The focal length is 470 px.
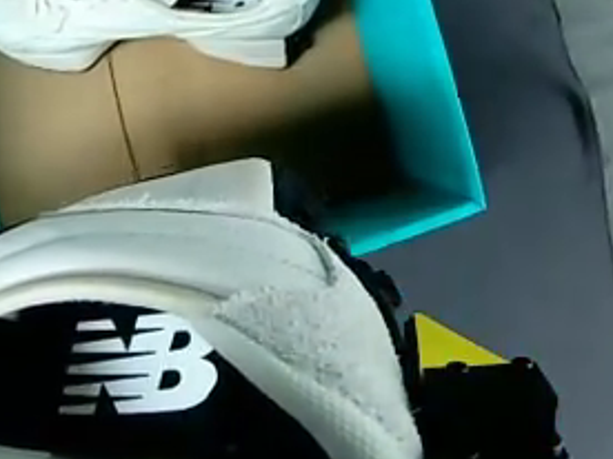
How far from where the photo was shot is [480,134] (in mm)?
394

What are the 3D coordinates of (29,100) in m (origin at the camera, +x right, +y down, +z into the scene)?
(-0.242, -0.096, 0.341)

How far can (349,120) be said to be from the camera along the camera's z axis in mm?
375

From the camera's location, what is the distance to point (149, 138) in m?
0.360

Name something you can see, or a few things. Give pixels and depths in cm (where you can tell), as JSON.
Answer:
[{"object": "lifted shoe", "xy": [85, 378]}, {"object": "shoebox", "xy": [407, 23], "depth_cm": 26.3}]

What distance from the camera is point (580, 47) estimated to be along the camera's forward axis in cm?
39.2

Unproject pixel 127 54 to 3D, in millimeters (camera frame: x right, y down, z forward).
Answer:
(-152, -135, 345)

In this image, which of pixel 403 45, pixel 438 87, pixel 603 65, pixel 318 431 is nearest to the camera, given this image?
pixel 318 431

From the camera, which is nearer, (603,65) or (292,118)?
(292,118)

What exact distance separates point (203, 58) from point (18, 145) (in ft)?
0.598

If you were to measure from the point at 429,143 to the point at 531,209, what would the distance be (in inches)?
7.21

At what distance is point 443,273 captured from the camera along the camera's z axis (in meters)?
0.412

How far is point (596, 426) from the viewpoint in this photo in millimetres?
480

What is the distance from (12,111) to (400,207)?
333 mm

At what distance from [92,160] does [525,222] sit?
39.5 cm

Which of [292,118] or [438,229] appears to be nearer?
[292,118]

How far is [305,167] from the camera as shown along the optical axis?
37.8 cm

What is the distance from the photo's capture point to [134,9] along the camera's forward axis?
0.248m
